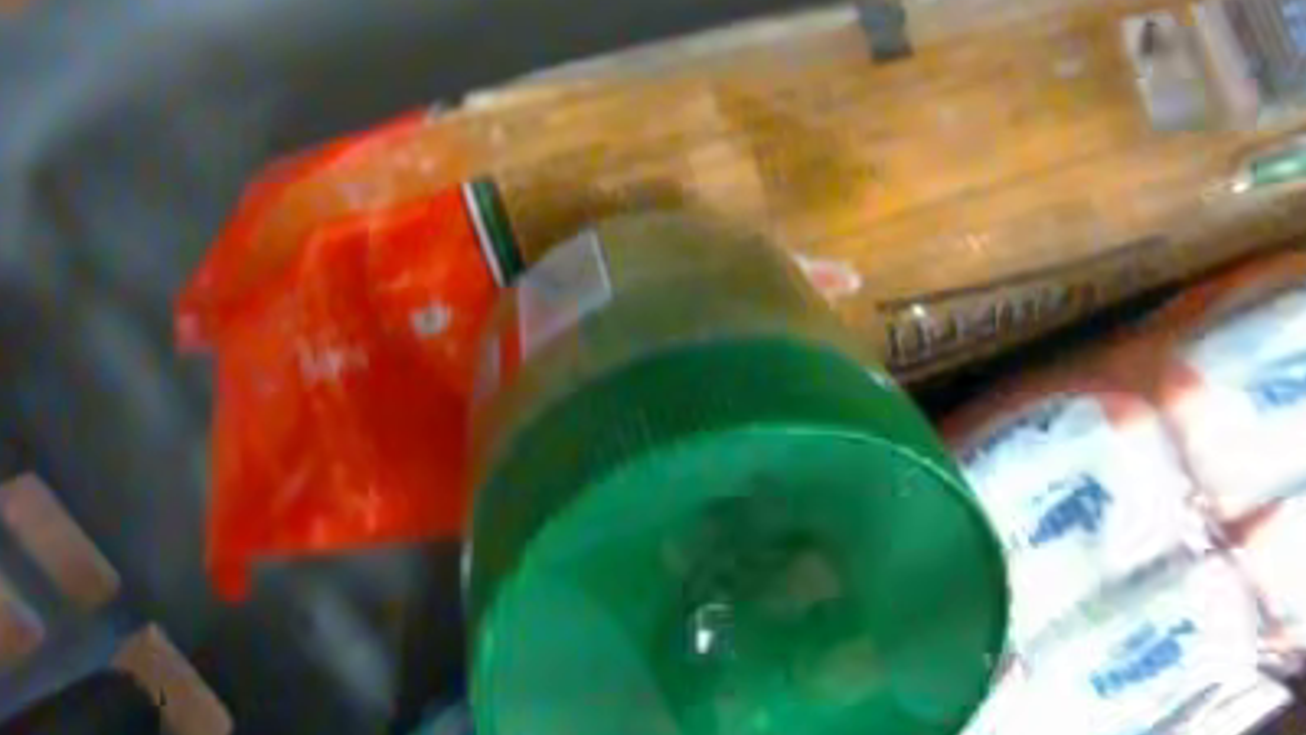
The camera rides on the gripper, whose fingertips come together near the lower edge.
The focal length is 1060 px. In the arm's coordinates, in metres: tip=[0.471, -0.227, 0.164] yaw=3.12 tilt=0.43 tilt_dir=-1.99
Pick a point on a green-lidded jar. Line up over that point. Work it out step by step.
Green-lidded jar: pixel (719, 579)
Where the gripper would land: (763, 692)
Error right in the image ~ -0.004 m
Error up in the image ~ 0.011 m
Image right, in the arm's axes = (cos(yaw), sin(yaw)) = (cos(3.12), sin(3.12)) = (-1.000, 0.022)
Image up, in the arm's axes = (-sin(yaw), cos(yaw)) = (-0.022, -1.000)
Move = error right * image right + error up * image up = -0.004 * (-1.000, 0.022) + 0.011 * (-0.022, -1.000) = (0.004, -0.011) m
Goal = tip + move = (0.471, -0.227) + (0.004, -0.011) = (0.475, -0.238) m
Distance to move = sqrt(0.004**2 + (-0.011)**2) = 0.012 m
Already lined up (within 0.02 m)? 0.012 < 0.02, so yes
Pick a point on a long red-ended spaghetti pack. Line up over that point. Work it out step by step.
Long red-ended spaghetti pack: pixel (984, 93)
Where the gripper would land: (763, 692)
Error right in the image ~ 0.051 m
Error up in the image ~ 0.075 m
Image right, in the arm's axes = (cos(yaw), sin(yaw)) = (cos(3.12), sin(3.12)) = (-1.000, 0.022)
Image up, in the arm's axes = (-sin(yaw), cos(yaw)) = (-0.022, -1.000)
Move = error right * image right + error up * image up = 0.051 * (-1.000, 0.022) + 0.075 * (-0.022, -1.000) = (-0.053, -0.074) m
Goal = tip + move = (0.471, -0.227) + (-0.053, -0.074) = (0.418, -0.301) m
Distance to move = sqrt((-0.053)**2 + (-0.074)**2) = 0.091 m
Already lined up (within 0.02 m)? 0.091 >= 0.02, so no
